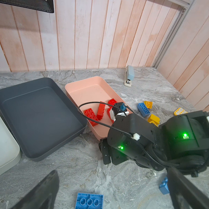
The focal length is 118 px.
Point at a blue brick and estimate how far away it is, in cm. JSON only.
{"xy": [89, 201], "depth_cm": 28.4}
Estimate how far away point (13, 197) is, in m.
0.267
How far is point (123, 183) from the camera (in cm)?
34.5
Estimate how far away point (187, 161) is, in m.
0.178
